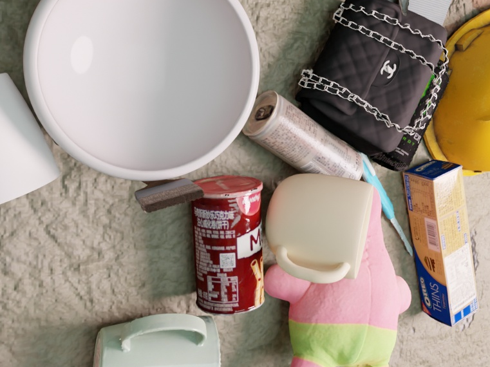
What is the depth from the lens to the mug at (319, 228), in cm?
58.9
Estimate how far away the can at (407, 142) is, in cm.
69.6
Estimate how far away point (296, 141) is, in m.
0.596
